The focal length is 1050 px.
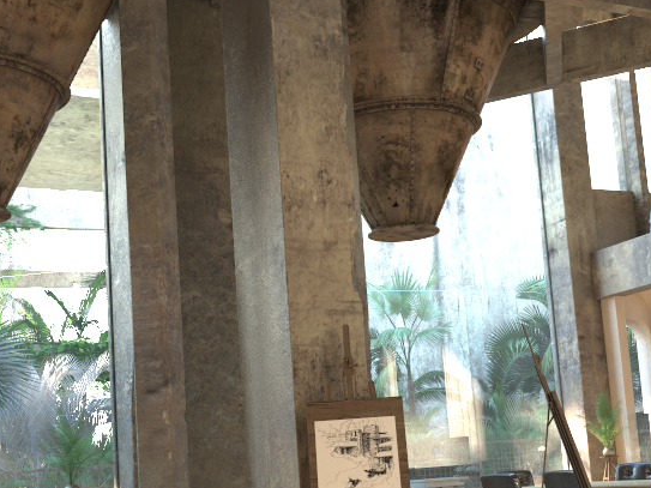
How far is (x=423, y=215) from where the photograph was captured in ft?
38.6

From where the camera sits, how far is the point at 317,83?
8.45 meters

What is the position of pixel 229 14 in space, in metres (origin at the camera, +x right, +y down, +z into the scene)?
(-0.82, -1.96, 9.28)

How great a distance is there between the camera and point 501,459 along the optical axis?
2021 inches

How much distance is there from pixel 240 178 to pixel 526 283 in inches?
1910

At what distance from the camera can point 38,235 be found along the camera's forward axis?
60.5 metres

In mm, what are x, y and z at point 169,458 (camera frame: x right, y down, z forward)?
(-1299, 1790, 8716)

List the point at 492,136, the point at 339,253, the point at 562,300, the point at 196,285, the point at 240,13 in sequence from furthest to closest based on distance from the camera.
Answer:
the point at 492,136 → the point at 562,300 → the point at 196,285 → the point at 240,13 → the point at 339,253

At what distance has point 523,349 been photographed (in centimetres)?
5655

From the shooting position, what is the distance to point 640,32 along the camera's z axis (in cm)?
1305

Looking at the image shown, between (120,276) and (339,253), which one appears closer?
(339,253)

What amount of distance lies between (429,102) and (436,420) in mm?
46166

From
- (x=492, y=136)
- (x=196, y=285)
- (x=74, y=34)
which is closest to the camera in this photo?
(x=74, y=34)

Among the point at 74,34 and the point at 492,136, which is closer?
the point at 74,34

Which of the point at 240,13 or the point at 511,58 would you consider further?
the point at 511,58

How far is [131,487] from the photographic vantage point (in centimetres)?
1107

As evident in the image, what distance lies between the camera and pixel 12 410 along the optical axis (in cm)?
4277

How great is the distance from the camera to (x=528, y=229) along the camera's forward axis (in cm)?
5928

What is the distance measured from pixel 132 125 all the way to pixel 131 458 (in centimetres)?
372

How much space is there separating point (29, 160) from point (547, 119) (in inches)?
347

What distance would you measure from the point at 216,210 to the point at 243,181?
9.46 feet

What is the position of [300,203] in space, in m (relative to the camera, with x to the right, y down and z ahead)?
(-0.19, -0.31, 8.16)

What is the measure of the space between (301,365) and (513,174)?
55443 millimetres
